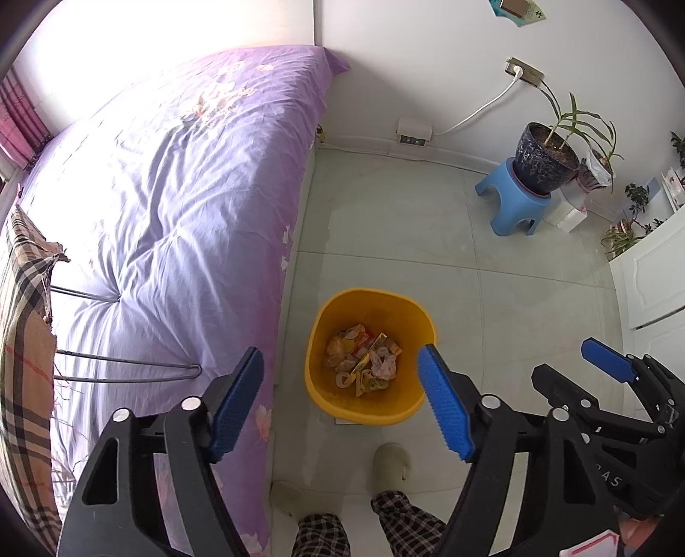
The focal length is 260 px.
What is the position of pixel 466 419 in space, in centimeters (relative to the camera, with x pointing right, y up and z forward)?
(4.3, -4.7, 7.3)

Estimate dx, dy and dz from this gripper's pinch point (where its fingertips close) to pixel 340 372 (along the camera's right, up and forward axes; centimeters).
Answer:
(-0.2, -17.9, 46.4)

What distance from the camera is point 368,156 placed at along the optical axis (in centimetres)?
106.3

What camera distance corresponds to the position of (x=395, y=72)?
27.24 inches

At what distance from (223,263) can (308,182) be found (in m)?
0.71

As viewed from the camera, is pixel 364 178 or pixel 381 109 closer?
pixel 381 109

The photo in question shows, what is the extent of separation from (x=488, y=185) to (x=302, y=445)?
46.54 inches

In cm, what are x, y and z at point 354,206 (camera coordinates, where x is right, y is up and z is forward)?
(5.1, 28.1, 95.8)

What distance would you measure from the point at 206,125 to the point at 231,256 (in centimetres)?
38.2

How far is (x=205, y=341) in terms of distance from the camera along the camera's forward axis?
0.31 meters

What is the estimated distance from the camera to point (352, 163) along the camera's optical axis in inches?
41.00

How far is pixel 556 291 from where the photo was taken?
0.85m

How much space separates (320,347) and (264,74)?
69.7 centimetres

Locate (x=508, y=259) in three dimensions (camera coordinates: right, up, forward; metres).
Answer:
(0.670, 0.090, 0.897)

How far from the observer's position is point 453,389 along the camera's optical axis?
88 millimetres

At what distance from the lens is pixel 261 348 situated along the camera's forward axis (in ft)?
1.22

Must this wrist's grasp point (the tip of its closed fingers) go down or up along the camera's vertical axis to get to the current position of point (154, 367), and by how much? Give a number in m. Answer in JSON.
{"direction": "down", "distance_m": 0.086}

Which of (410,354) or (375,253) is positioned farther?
(375,253)

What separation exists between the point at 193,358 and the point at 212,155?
0.37m

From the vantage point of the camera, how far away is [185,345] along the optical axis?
312mm

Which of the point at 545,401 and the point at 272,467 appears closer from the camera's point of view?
the point at 272,467

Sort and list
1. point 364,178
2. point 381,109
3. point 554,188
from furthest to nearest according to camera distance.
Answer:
point 364,178, point 381,109, point 554,188

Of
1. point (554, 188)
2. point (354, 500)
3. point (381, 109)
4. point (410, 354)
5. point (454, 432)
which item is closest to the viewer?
point (454, 432)

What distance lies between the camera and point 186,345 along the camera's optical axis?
312 mm

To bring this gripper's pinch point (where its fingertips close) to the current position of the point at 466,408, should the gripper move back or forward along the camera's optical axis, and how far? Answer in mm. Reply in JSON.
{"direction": "back", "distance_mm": 53}

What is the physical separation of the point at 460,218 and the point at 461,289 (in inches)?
12.01

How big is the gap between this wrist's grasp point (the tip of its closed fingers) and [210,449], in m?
0.08
